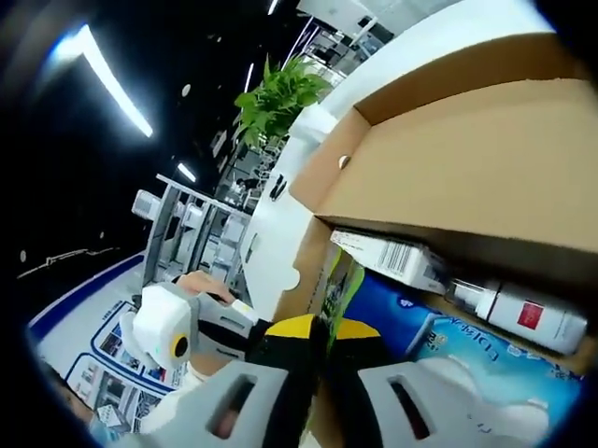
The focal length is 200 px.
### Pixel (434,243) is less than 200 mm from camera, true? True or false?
True.

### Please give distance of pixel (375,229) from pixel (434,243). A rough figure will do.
5 cm.

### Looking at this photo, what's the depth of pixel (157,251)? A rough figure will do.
192 cm.

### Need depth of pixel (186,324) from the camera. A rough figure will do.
14 cm.

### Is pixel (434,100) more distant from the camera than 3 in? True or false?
True.

